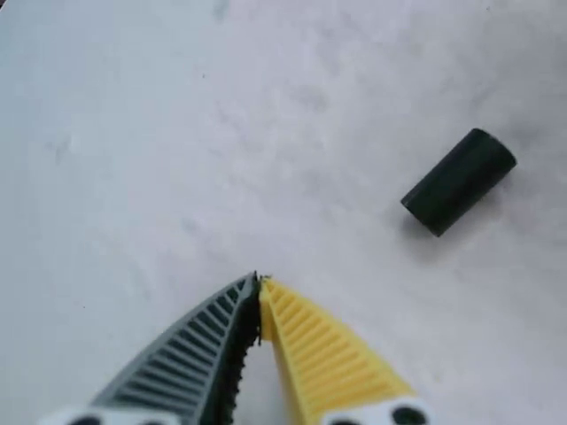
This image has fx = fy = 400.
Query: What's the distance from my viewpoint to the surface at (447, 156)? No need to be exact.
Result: 14 cm.
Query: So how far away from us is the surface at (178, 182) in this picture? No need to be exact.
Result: 21 cm.
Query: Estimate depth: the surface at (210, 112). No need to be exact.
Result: 21 cm.
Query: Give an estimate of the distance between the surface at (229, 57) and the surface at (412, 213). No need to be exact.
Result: 13 cm.
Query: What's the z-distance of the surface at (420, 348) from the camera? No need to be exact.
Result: 14 cm.
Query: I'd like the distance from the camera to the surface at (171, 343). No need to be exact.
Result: 9 cm.
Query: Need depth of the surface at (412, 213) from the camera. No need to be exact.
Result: 14 cm.
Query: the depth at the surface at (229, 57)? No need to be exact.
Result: 21 cm.
